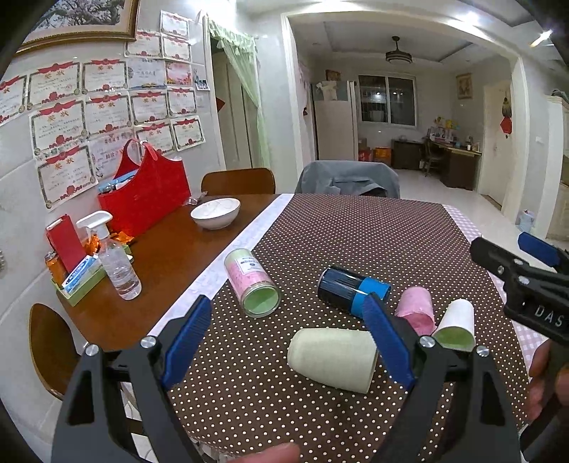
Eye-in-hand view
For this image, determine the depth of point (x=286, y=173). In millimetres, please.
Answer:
2451 millimetres
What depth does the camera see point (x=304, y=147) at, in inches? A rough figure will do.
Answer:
95 inches
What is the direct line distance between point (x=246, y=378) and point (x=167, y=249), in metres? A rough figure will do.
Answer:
0.48 metres
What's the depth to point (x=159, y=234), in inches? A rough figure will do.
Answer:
27 inches
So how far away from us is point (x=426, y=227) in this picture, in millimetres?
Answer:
555 millimetres
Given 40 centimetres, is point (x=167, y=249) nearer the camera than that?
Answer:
no
